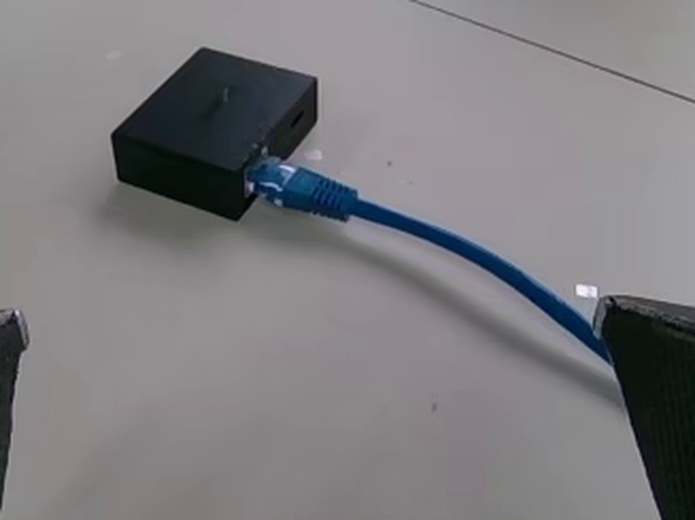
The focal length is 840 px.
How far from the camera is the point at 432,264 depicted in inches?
9.46

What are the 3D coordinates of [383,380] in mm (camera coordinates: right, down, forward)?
(9, 30, 210)

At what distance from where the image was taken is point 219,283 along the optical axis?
236 millimetres

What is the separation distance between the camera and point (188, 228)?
0.831 feet

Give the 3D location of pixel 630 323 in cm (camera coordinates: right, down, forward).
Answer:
(3.2, 0.7, 10.1)

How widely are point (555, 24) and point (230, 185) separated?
160 millimetres

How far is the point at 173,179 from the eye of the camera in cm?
25.1

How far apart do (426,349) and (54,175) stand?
138 millimetres

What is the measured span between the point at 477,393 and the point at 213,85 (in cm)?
12.9

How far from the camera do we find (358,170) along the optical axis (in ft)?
0.889

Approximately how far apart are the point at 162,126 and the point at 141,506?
0.395 ft

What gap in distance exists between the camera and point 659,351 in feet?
0.310

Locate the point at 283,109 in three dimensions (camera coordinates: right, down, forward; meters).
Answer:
(-0.020, -0.046, 0.259)

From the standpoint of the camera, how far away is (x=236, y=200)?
0.246 metres

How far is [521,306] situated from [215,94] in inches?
4.50

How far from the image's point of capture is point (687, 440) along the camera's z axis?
0.088 metres

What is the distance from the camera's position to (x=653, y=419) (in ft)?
0.313
